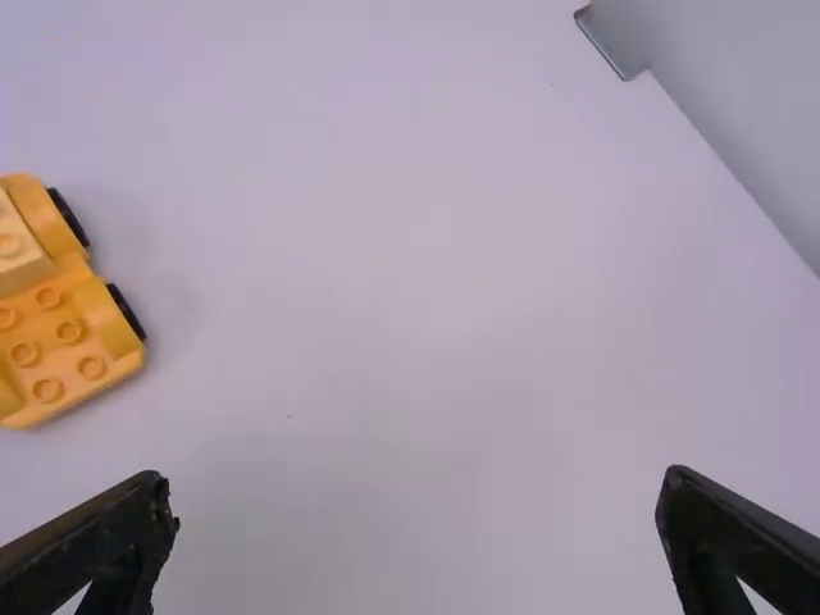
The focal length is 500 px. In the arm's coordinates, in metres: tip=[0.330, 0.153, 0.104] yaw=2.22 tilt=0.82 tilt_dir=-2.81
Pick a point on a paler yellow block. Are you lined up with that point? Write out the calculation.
Paler yellow block: pixel (18, 254)
Spot straight below the gripper: (316, 487)
Offset right in the picture ~ -0.116 m
Offset up in the picture ~ 0.080 m
Picture right, in the arm's axes = (cos(yaw), sin(yaw)) = (cos(2.22), sin(2.22)) = (-0.605, 0.797)
Picture up, in the arm's axes = (-sin(yaw), cos(yaw)) = (-0.797, -0.605)
Move = offset right * picture right + offset up * picture up = -0.116 * (-0.605, 0.797) + 0.080 * (-0.797, -0.605) = (0.006, -0.141) m
New position = tip + move = (0.330, 0.153) + (0.006, -0.141) = (0.336, 0.012) m
Length of the move = sqrt(0.006**2 + (-0.141)**2) = 0.141 m
Lined up (within 0.02 m)? 0.141 >= 0.02, so no
